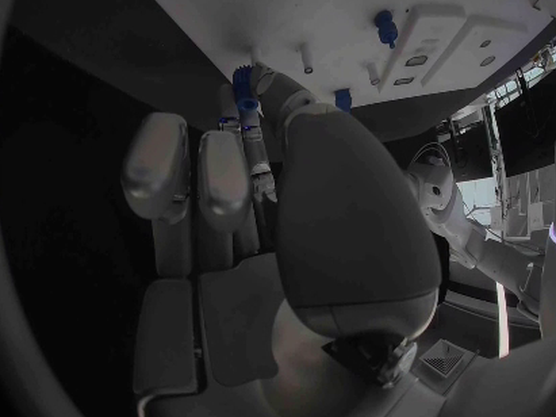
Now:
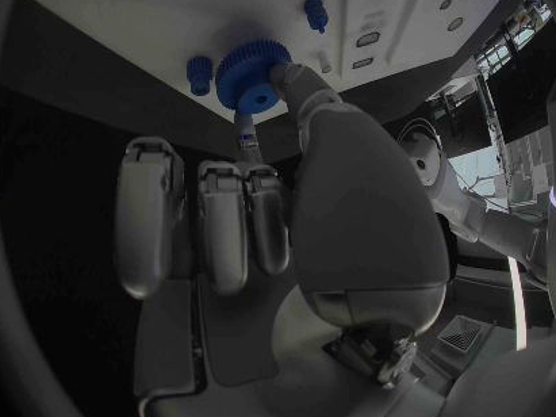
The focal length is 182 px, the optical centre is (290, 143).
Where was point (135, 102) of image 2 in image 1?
[169, 77]
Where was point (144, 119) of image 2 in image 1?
[171, 98]
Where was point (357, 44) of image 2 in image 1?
[406, 63]
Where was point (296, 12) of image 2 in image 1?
[366, 22]
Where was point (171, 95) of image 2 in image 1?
[211, 77]
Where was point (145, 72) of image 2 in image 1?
[191, 45]
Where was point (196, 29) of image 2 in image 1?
[267, 11]
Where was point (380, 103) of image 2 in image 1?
[400, 120]
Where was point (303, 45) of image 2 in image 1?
[357, 54]
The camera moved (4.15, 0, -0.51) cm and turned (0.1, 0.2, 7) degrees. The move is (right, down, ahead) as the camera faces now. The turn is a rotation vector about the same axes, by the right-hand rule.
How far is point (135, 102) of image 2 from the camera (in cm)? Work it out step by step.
Match in image 1: (169, 77)
Lens distortion: too large to triangulate
Estimated depth ≈ 14.3 cm
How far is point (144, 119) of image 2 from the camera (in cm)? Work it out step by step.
Match in image 1: (171, 98)
Lens distortion: too large to triangulate
Estimated depth ≈ 17.4 cm
